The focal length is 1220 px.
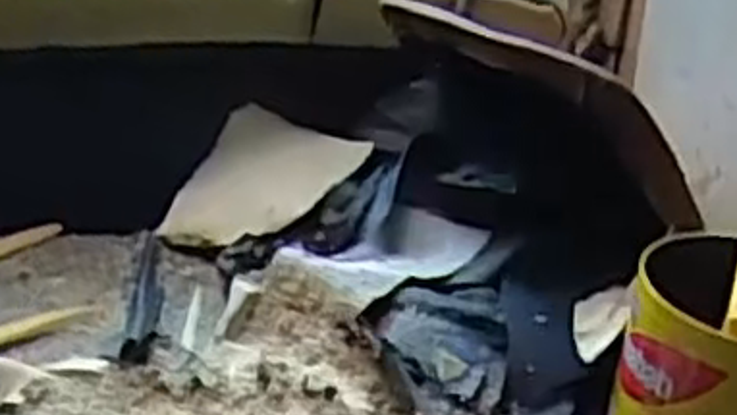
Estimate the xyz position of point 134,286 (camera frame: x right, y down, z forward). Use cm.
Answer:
(-20.5, 6.9, 105.9)

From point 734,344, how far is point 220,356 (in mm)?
387

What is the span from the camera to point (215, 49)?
1.207 meters

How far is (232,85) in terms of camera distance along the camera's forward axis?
4.041ft

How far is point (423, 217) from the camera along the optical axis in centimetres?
111.2

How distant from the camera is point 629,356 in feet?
2.833

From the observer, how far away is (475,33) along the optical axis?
1.011 meters

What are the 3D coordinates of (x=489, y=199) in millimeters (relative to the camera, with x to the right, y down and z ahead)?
(106, -7, 1095)

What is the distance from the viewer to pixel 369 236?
1091mm

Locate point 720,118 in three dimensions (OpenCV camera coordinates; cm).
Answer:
(28.5, -7.3, 101.9)

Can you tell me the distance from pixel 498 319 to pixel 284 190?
0.289m

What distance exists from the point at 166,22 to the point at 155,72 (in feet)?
0.198

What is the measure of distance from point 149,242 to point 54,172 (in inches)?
7.35

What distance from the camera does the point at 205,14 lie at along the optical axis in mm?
1184

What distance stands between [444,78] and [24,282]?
452mm

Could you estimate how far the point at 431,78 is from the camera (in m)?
1.219

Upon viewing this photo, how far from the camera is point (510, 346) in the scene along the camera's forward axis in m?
0.968
